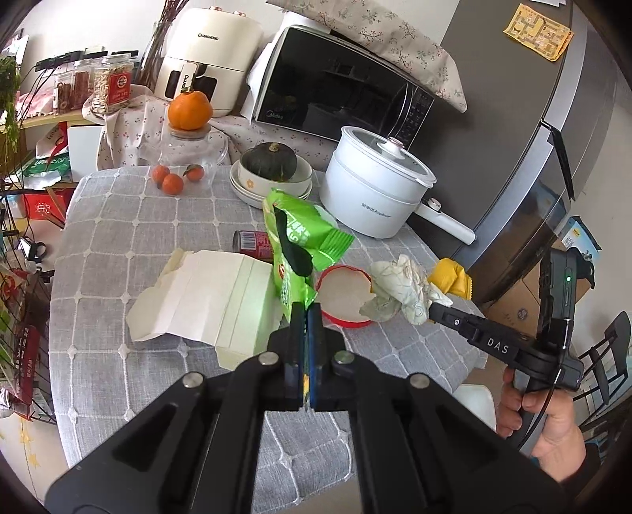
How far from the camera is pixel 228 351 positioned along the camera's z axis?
21.8 centimetres

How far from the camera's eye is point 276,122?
19.87 inches

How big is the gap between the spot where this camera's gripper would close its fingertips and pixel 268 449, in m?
0.172

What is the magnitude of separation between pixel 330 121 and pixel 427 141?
0.445 metres

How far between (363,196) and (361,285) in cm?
16.9

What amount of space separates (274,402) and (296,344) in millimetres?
26

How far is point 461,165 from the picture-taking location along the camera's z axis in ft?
2.059

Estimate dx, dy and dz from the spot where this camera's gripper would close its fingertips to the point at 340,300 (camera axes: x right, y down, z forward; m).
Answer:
(0.053, 0.043, 0.237)

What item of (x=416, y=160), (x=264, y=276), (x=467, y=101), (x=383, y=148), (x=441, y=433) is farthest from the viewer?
(x=467, y=101)

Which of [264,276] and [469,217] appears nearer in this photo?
[264,276]

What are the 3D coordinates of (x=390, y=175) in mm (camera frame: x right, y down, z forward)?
(152, -134, 407)

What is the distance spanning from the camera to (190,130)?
13.60 inches

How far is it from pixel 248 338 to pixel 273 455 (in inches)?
5.03

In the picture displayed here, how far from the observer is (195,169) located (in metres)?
0.439

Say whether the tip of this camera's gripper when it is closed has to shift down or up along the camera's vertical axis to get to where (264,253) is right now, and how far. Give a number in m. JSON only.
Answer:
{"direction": "up", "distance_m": 0.030}

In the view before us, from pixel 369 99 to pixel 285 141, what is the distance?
0.797ft

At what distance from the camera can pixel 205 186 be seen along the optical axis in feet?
1.497

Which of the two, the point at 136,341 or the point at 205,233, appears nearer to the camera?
the point at 136,341

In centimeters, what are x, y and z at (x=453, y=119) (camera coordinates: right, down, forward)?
(50.6, -44.5, 63.4)

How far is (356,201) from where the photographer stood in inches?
18.22

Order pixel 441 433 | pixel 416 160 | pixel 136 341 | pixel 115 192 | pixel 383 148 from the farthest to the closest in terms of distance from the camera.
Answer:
pixel 416 160 → pixel 383 148 → pixel 115 192 → pixel 136 341 → pixel 441 433

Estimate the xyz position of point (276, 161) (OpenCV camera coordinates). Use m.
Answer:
(-0.054, -0.164, 0.429)

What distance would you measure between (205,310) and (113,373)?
13.1 centimetres

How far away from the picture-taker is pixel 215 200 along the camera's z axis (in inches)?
17.08

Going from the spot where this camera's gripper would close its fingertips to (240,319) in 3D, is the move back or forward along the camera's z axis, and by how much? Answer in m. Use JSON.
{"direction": "forward", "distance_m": 0.108}

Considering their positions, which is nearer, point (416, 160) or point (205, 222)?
point (205, 222)

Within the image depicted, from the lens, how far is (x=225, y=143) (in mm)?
492
